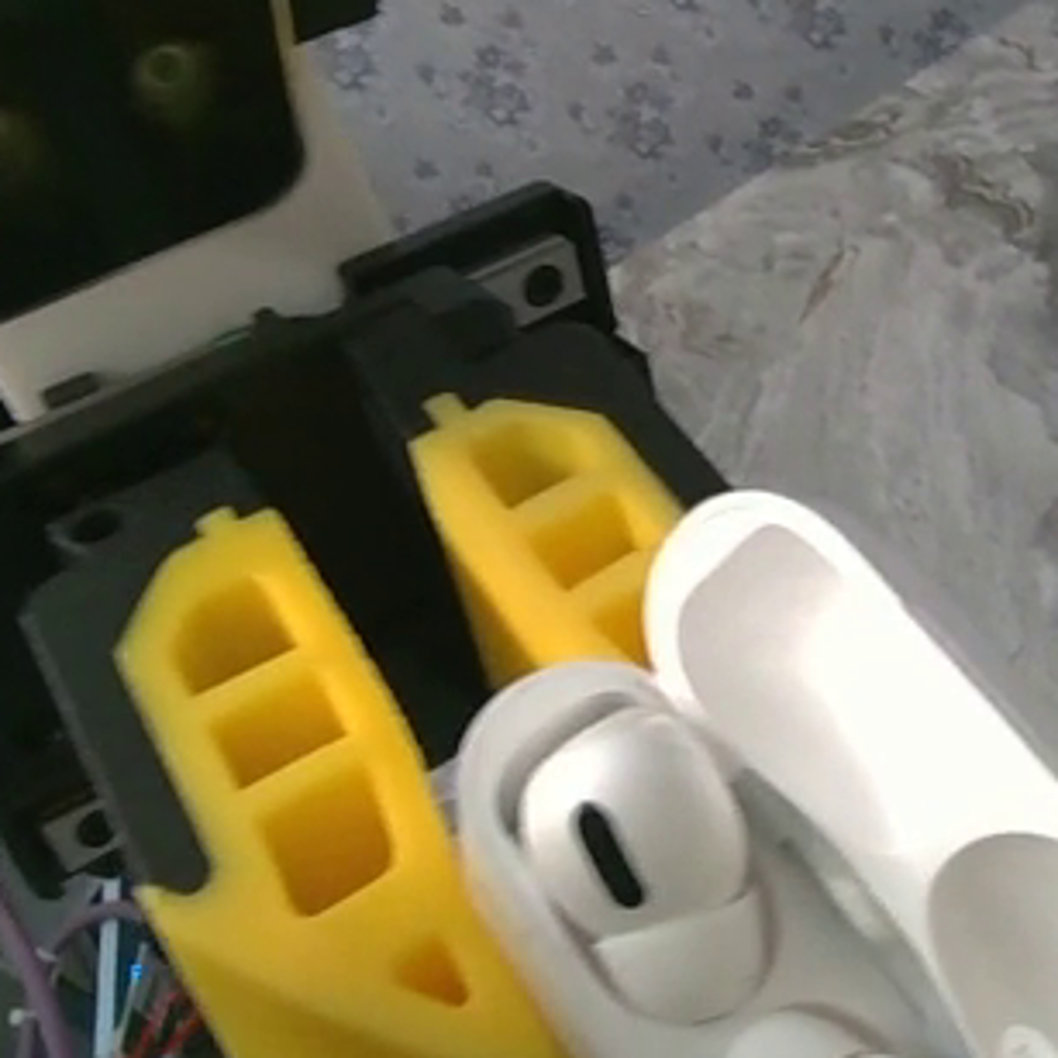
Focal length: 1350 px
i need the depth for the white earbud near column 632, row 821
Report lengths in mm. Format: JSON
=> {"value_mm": 92}
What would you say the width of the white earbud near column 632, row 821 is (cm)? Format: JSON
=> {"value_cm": 1.4}
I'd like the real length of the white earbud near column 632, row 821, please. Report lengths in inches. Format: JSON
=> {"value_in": 0.8}
